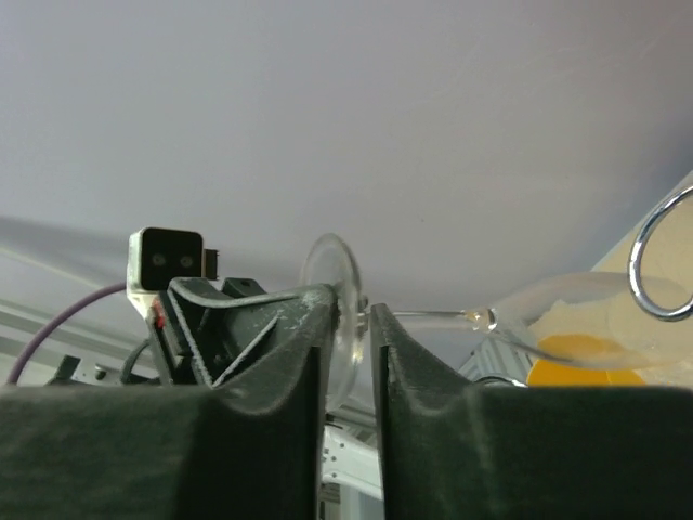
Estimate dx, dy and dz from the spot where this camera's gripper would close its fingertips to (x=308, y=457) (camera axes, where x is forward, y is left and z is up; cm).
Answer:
(-7.9, 0.6, -1.6)

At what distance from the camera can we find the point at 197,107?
1.667 ft

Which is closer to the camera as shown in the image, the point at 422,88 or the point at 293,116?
the point at 422,88

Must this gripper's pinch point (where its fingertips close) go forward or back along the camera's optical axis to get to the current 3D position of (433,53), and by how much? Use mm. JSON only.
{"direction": "forward", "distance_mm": 304}

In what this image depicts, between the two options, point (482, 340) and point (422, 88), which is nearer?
point (422, 88)

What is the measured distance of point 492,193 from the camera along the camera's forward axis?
550 millimetres

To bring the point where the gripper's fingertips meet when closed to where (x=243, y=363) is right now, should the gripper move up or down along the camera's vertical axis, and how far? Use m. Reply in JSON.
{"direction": "down", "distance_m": 0.029}

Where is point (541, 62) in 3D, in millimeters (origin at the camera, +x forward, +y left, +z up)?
(455, -204, 220)

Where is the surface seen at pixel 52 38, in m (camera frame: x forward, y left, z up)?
(0.462, 0.331, 0.250)

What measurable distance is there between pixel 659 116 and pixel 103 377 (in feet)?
2.896

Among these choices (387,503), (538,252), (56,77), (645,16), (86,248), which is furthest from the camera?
(86,248)

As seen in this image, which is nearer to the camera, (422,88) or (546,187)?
(422,88)

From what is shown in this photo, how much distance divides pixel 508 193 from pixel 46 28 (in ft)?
1.857

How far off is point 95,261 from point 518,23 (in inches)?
26.56

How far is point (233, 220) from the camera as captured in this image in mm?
612

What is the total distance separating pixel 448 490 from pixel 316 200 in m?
0.556

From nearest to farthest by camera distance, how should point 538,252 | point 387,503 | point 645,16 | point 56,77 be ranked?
1. point 387,503
2. point 645,16
3. point 56,77
4. point 538,252

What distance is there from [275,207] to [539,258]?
0.387m

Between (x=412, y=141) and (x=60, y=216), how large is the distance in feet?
1.707

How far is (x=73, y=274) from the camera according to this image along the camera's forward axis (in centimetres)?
69.6

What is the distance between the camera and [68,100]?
1.662ft

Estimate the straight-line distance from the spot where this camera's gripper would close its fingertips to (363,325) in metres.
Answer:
0.021

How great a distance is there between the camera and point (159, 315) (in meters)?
0.235

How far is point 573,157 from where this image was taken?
517 mm

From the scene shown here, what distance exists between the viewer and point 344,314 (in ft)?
0.552

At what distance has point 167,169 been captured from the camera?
22.20 inches

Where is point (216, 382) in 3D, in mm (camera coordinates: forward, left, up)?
(198, 64, -55)
